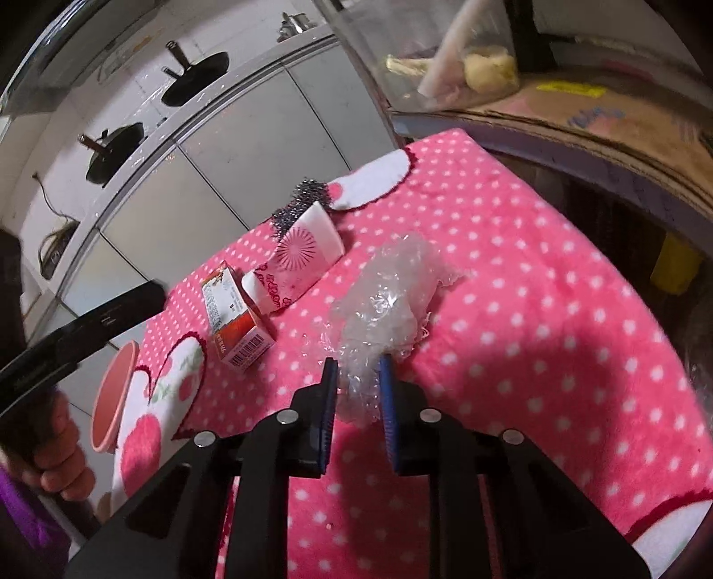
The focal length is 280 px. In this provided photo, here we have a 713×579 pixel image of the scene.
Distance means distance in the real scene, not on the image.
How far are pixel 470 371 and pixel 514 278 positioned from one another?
2.37 inches

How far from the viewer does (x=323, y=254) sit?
0.687 ft

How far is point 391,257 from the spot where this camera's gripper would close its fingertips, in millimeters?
56

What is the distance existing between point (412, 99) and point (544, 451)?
15.76 inches

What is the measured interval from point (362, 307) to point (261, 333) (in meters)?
0.094

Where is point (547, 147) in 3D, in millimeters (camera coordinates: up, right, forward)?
(129, 167, 173)

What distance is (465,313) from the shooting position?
141 mm

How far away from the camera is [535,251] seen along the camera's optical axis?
13.8 cm

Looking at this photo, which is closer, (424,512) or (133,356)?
(424,512)

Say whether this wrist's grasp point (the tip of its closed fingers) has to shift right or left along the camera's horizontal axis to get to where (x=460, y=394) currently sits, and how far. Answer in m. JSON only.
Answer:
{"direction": "right", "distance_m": 0.047}

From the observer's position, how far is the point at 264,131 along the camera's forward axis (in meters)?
0.686

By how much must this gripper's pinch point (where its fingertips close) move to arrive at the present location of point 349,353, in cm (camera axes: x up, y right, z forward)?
(0.9, -0.5, -0.8)

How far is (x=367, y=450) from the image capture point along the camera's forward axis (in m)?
0.118

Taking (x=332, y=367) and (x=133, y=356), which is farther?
(x=133, y=356)

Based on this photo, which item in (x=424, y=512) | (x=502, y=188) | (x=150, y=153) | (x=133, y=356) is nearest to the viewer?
(x=424, y=512)

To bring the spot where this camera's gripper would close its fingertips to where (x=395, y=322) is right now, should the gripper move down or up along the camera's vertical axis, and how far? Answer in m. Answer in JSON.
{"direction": "up", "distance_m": 0.024}

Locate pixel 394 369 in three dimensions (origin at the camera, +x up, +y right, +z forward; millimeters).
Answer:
(-31, 15, 109)

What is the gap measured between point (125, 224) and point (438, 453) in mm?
980

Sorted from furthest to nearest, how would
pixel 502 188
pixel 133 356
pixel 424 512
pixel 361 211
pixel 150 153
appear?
pixel 150 153 → pixel 133 356 → pixel 361 211 → pixel 502 188 → pixel 424 512

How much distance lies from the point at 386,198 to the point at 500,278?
5.54 inches

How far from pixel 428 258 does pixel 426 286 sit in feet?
0.046

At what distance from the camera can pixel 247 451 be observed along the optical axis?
61mm

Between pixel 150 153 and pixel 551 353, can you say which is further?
pixel 150 153

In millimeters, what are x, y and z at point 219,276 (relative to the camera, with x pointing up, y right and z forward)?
(17, -140, 255)

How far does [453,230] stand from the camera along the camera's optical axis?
0.602 feet

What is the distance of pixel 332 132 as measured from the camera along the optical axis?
0.774 meters

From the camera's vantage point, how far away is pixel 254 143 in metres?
0.695
